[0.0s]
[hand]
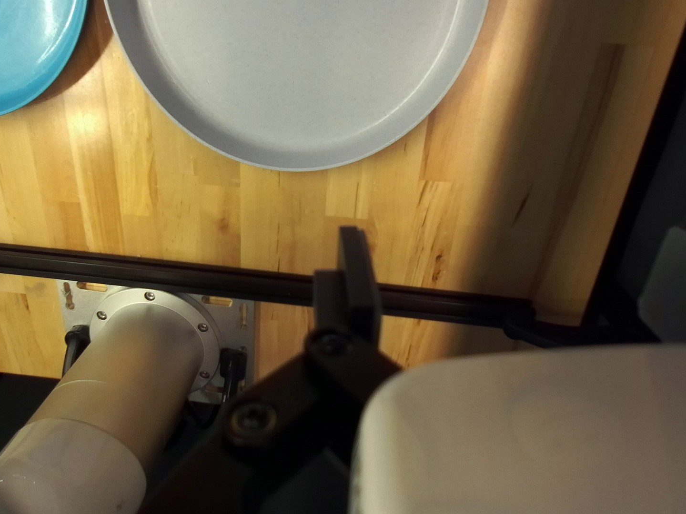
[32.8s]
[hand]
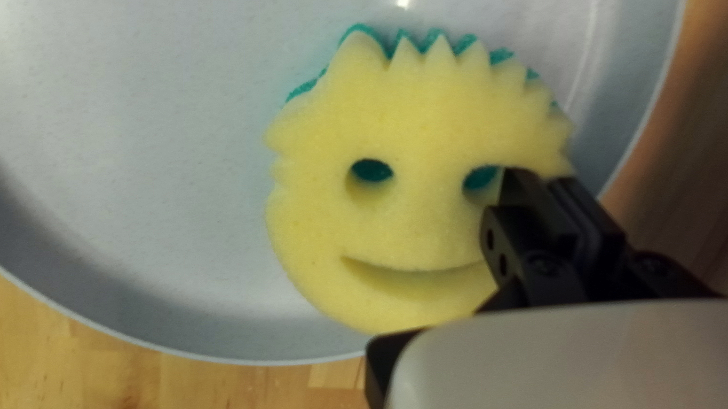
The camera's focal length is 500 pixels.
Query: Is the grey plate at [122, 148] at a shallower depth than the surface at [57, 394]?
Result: Yes
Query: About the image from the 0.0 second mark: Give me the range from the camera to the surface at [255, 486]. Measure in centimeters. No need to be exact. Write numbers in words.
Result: Nine centimetres
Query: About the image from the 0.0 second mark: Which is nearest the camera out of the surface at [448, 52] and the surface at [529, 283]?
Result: The surface at [448, 52]
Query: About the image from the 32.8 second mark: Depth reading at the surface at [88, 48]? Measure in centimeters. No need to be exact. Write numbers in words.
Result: Sixteen centimetres
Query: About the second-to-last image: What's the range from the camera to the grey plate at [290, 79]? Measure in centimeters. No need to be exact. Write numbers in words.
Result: Thirty-six centimetres
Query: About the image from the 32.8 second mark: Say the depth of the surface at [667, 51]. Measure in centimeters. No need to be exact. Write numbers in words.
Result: Seventeen centimetres
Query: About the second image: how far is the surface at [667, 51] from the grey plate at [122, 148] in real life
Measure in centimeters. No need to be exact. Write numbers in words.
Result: Nineteen centimetres
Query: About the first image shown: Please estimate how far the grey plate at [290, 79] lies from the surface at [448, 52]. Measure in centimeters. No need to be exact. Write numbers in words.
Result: Eleven centimetres
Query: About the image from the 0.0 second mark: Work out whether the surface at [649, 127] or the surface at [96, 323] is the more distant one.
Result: The surface at [96, 323]
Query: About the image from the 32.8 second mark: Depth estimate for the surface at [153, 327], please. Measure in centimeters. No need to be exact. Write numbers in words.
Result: Nineteen centimetres
